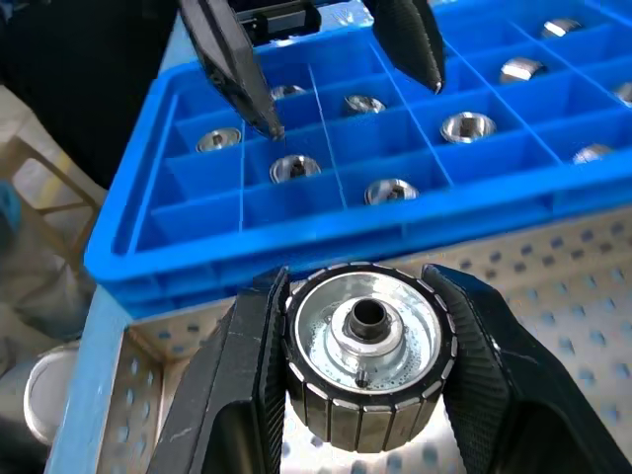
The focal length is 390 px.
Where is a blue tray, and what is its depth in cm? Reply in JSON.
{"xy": [194, 222], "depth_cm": 21.8}
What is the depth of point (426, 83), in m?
0.13
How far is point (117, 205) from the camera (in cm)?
20.3
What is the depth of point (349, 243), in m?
0.17
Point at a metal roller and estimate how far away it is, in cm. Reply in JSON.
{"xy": [371, 340], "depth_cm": 7.3}
